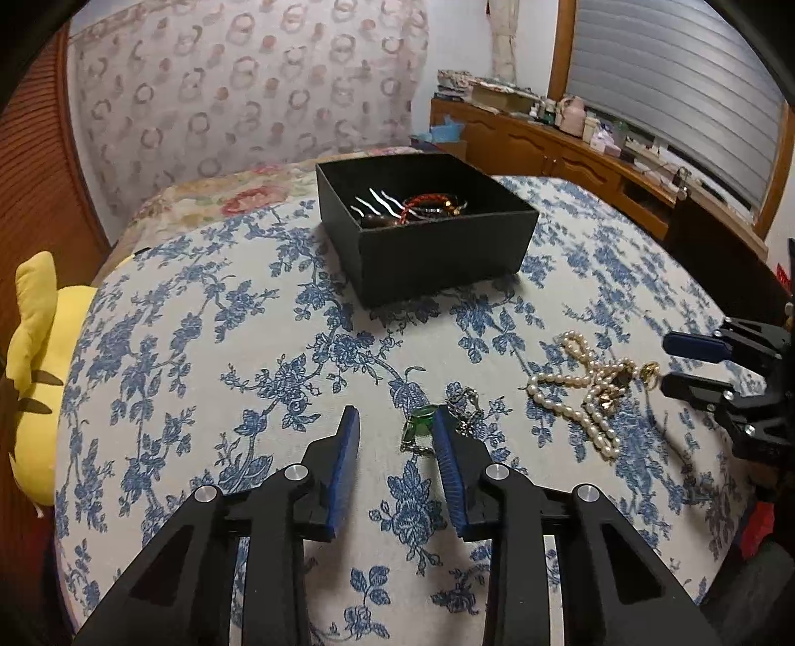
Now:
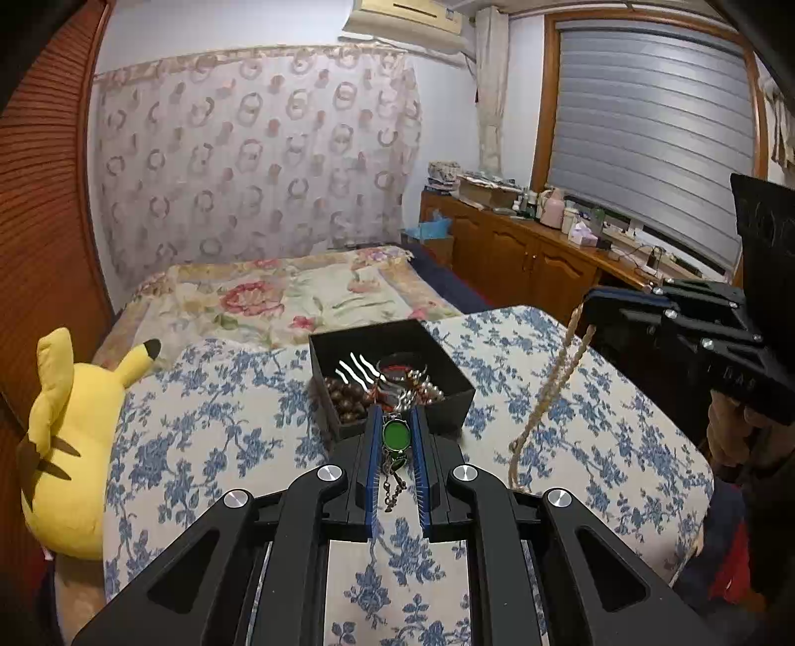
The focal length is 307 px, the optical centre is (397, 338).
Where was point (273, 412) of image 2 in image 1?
[268, 262]
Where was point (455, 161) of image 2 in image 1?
[467, 70]
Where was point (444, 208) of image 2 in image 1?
[456, 114]
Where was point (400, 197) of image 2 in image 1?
[408, 103]
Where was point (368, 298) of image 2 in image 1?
hidden
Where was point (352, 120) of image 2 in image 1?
[353, 30]
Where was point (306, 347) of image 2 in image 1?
[313, 198]
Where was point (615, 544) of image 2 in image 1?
on the gripper
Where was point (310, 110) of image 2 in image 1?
[307, 23]
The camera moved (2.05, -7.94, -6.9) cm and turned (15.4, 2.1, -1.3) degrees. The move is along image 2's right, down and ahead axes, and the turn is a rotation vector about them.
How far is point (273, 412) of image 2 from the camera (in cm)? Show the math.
Same point in image 1: (268, 262)
Lens distortion: too large to triangulate
Depth ~ 29.4 cm
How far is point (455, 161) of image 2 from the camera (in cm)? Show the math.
Same point in image 1: (467, 70)
Lens distortion: too large to triangulate
Depth ~ 216.9 cm
